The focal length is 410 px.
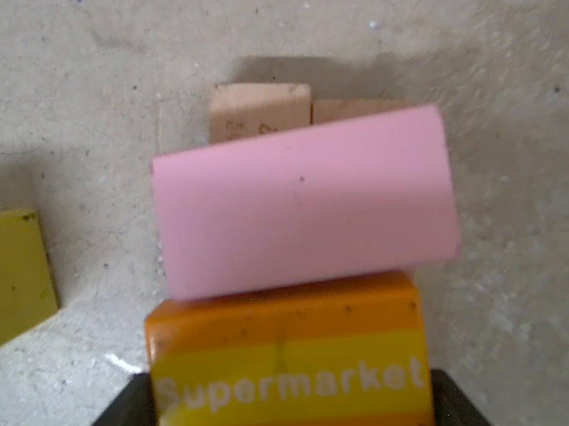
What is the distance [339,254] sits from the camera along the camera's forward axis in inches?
3.32

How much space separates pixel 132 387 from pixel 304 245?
47 mm

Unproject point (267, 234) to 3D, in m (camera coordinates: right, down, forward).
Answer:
(-0.003, 0.004, 0.085)

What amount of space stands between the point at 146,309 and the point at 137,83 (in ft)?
0.20

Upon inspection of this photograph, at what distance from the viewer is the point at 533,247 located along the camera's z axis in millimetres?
109

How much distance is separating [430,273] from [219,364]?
59 millimetres

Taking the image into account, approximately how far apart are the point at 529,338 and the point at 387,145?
7.0 cm

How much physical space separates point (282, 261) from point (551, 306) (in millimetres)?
76

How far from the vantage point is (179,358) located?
0.290 feet

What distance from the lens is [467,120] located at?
4.19 inches

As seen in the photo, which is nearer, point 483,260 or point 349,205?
point 349,205

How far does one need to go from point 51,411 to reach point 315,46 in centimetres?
12.4

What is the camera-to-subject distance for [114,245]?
0.391 ft

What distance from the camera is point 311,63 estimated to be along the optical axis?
108 millimetres

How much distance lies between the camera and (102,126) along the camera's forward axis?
11.5cm

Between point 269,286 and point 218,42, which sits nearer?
point 269,286

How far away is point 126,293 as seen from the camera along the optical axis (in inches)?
4.75

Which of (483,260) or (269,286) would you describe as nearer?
(269,286)

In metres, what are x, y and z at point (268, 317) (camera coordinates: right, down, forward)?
(-0.003, 0.019, 0.086)

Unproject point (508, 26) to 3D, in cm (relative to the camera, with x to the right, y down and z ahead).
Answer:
(5.8, -4.6, 10.2)

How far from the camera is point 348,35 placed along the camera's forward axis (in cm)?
10.6
